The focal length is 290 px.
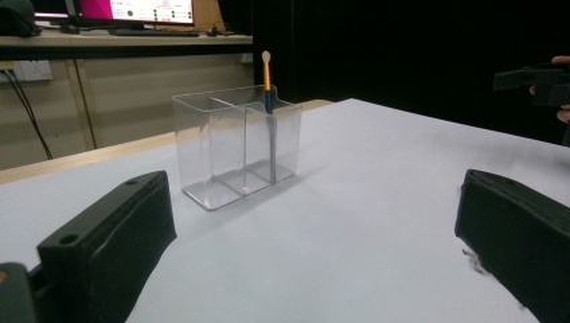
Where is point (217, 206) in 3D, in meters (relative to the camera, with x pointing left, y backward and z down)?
(0.066, -0.284, 0.045)

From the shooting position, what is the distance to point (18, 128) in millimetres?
1088

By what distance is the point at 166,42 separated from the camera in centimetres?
139.6

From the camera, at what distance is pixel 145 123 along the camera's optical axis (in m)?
1.508

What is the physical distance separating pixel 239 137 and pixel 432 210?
21.8 cm

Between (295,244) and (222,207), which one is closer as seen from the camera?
(295,244)

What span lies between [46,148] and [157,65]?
622mm

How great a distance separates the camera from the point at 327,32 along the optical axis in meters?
1.534

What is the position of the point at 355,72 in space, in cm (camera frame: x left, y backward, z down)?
(-35.9, -146.7, -44.9)

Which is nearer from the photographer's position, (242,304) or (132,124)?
(242,304)

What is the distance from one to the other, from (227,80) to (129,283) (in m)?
1.844

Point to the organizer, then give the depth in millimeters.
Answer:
(235,148), 276 millimeters

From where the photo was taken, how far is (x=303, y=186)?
0.339 m

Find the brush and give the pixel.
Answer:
(268, 88)

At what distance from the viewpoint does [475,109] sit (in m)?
1.131

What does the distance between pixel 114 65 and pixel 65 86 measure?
224 mm

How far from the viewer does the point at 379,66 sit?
53.81 inches

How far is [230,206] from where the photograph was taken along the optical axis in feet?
0.954
